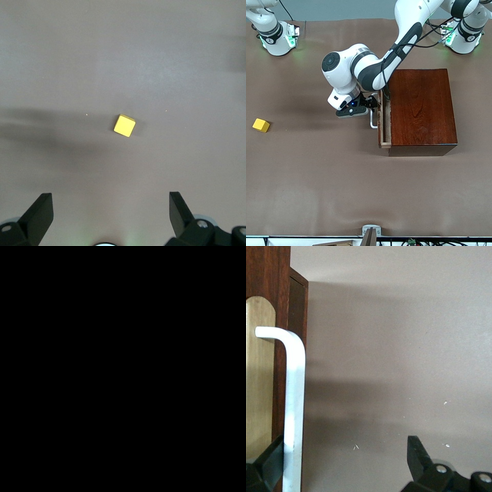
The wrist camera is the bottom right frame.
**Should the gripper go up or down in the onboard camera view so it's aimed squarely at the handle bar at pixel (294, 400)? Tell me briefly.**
Should be up.

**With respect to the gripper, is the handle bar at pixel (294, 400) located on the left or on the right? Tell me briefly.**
Left, I think.

